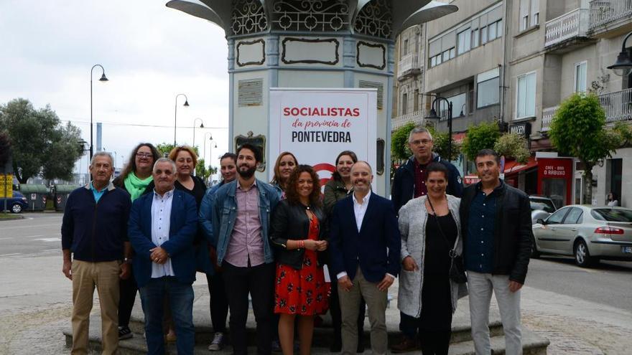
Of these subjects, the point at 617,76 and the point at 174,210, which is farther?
the point at 617,76

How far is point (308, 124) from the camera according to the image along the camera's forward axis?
7.93 metres

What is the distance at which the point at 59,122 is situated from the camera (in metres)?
60.6

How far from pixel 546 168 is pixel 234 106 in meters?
23.9

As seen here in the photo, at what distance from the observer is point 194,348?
7.03 meters

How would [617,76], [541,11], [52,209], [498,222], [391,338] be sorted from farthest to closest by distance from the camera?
[52,209], [541,11], [617,76], [391,338], [498,222]

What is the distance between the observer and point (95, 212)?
21.3 ft

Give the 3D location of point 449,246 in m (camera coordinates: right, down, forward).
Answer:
(1.15, 0.59, 6.22)

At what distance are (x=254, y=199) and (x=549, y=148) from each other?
27408 millimetres

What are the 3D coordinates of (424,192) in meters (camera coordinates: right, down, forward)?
(1.04, 0.14, 6.97)

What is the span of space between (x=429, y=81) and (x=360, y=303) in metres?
40.6

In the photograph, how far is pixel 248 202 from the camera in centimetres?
644

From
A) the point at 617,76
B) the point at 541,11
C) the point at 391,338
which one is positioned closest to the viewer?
the point at 391,338

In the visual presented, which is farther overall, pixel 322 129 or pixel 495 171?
pixel 322 129

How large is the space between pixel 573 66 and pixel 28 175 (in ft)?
143

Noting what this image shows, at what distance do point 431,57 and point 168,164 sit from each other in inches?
1627

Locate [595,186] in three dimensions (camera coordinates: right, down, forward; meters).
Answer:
(10.99, 0.37, 28.66)

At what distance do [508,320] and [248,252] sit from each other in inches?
90.6

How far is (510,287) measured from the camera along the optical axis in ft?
19.8

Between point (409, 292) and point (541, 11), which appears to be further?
point (541, 11)

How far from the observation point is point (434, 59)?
150ft

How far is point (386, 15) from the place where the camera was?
31.0 ft

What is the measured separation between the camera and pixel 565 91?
3128 cm
